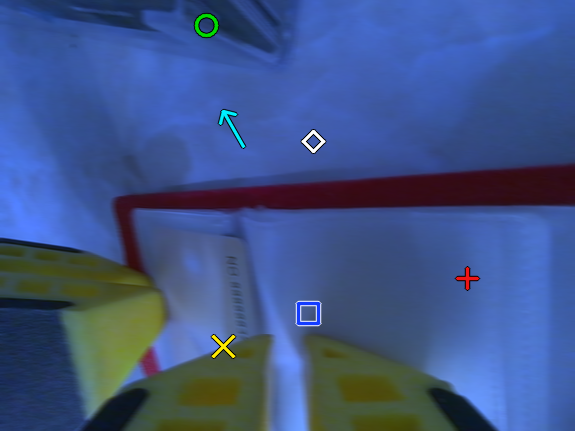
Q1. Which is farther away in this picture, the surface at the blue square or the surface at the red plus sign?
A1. the surface at the blue square

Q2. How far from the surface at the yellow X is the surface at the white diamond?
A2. about 7 cm

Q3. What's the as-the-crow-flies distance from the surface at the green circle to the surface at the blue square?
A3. about 7 cm

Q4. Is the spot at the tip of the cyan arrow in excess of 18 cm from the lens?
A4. no

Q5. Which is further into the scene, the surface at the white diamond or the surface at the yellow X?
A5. the surface at the yellow X

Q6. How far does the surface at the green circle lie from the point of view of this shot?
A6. about 7 cm

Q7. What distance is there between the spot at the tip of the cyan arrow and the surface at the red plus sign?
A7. about 7 cm

